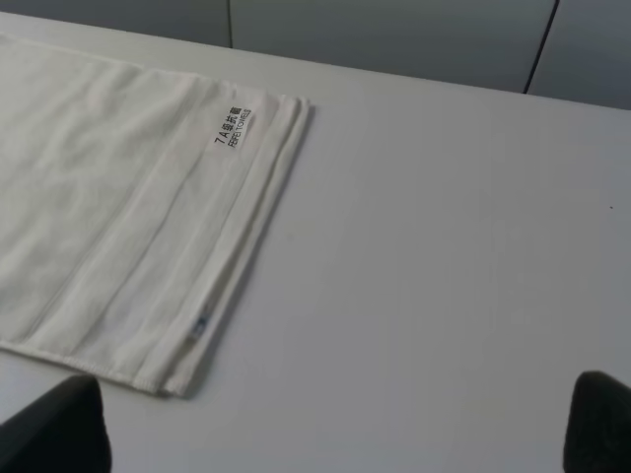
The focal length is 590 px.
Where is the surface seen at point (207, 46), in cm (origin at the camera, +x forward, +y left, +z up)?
(66.1, 11.7, 21.4)

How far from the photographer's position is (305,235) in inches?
19.13

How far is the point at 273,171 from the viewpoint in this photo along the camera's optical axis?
1.746 feet

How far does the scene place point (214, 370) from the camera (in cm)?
40.1

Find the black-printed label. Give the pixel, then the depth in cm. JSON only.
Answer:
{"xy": [229, 128], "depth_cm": 56.8}

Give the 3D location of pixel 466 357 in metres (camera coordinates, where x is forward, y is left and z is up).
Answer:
(0.417, -0.107, -0.081)

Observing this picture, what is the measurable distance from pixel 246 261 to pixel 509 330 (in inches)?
7.96

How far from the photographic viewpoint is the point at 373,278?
0.460 m

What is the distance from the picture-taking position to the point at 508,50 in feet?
2.335

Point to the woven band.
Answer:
(212, 232)

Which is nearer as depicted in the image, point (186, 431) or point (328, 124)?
point (186, 431)

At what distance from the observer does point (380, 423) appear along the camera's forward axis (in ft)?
1.253

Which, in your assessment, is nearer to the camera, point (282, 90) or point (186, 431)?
point (186, 431)

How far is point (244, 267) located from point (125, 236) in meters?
0.099

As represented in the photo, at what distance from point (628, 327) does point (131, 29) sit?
67.0 cm

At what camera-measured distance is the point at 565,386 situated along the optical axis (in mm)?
406

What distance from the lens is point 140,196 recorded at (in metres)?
0.502

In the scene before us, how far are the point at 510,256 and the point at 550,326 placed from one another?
0.067 metres

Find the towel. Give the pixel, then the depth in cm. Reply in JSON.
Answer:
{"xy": [118, 197], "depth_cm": 50.0}

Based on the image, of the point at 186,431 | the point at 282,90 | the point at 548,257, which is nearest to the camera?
the point at 186,431
